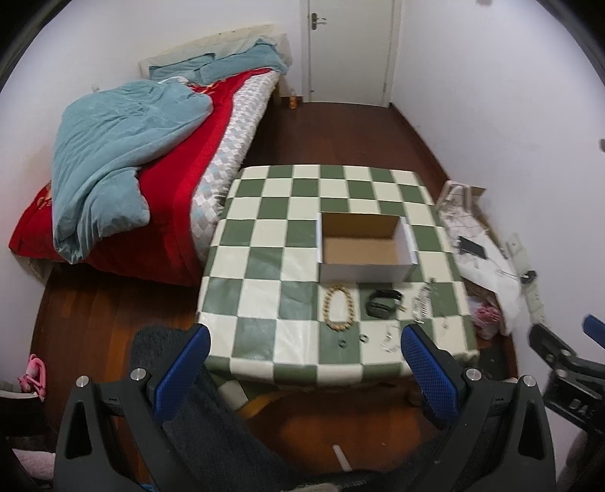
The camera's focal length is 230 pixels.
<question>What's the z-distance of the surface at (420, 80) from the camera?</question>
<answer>Around 1.31 m.</answer>
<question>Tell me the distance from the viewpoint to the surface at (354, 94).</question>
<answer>About 2.01 m.</answer>
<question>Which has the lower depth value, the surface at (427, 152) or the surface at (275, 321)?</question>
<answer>I'd say the surface at (275, 321).</answer>
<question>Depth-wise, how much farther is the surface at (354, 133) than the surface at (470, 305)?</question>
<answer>0.94 m.</answer>
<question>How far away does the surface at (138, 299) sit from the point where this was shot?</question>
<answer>About 0.91 m.</answer>
